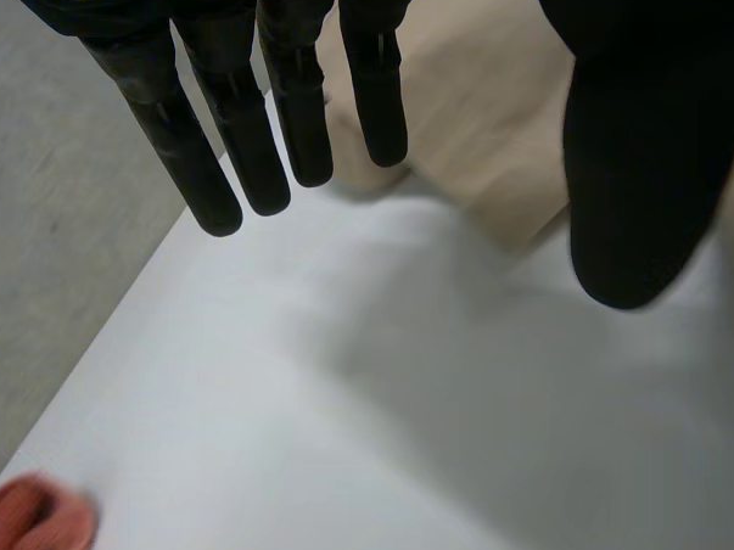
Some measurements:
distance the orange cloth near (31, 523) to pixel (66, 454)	116 mm.
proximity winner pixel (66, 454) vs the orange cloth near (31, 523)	The orange cloth near (31, 523).
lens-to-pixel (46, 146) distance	509 mm.
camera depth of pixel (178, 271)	453 mm.
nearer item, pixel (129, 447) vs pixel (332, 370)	Pixel (332, 370).
